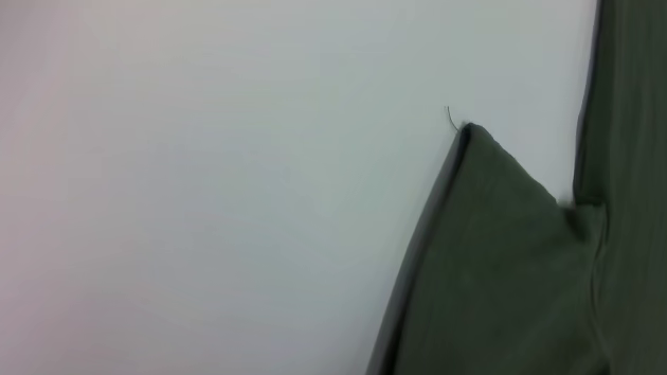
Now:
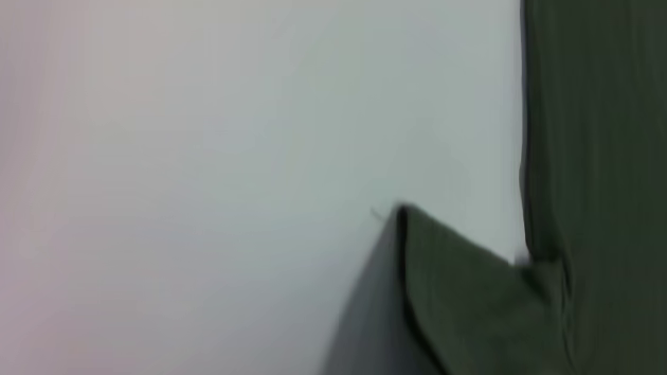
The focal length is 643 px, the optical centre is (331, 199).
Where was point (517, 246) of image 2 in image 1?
[565, 188]
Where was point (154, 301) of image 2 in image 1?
[241, 124]
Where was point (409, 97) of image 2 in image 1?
[496, 9]
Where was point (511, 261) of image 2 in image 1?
[557, 200]
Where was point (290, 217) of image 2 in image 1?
[375, 87]
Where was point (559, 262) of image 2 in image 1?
[603, 207]
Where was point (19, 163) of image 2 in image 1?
out of view
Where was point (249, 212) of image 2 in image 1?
[339, 68]
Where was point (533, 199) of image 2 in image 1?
[586, 146]
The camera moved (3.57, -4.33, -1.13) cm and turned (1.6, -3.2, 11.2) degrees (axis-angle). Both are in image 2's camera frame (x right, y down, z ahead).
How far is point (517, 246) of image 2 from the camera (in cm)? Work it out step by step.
In image 1: (565, 188)
Lens distortion: small
Corrected for the turn = (565, 188) rotated by (-1.6, 3.2, -11.2) degrees = (601, 156)
Parallax in y = 156 - 246 = -90 px
Pixels from centre = 156 - 199 = -43 px
Depth = (focal length * move down - pixels from centre * move ahead) / parallax = (643 * (-4.33) - (-43) * (-1.13)) / (-90) = (-2784.19 - 48.59) / (-90) = -2832.78 / (-90) = 31.5 cm
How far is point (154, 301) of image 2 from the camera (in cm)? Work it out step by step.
In image 1: (241, 124)
Lens distortion: small
Corrected for the turn = (241, 124) rotated by (-1.6, 3.2, -11.2) degrees = (266, 158)
Parallax in y = 158 - 301 = -143 px
Pixels from centre = 158 - 199 = -41 px
Depth = (focal length * move down - pixels from centre * move ahead) / parallax = (643 * (-4.33) - (-41) * (-1.13)) / (-143) = (-2784.19 - 46.33) / (-143) = -2830.52 / (-143) = 19.8 cm
